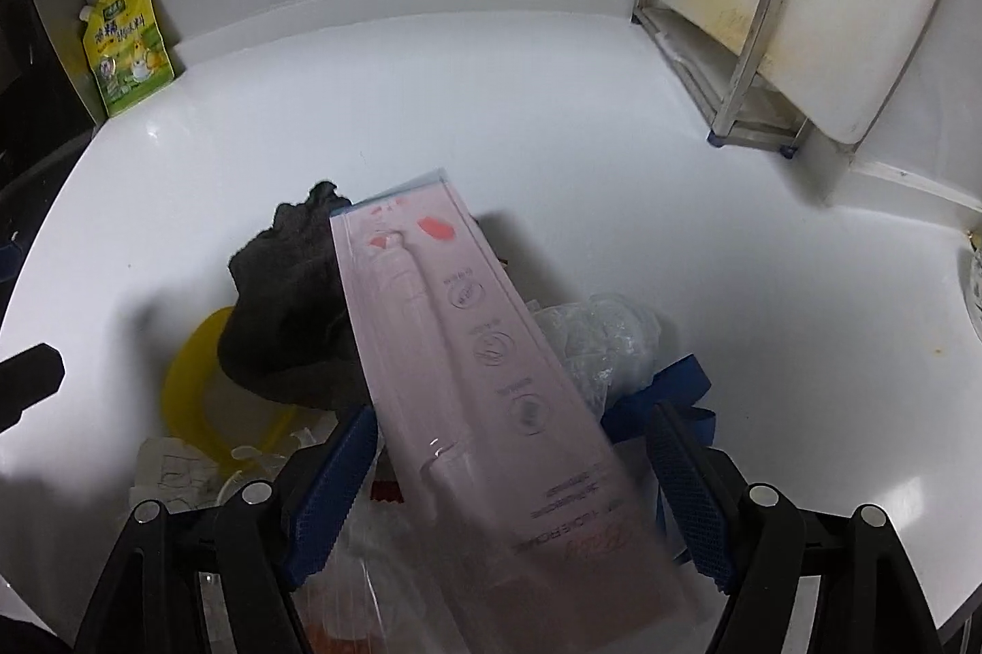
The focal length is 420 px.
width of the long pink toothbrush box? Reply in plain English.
Around 5.5 cm, I'd say.

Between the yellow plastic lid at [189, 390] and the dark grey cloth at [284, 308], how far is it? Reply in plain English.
Roughly 9.0 cm.

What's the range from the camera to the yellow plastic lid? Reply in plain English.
I'd estimate 15.9 cm.

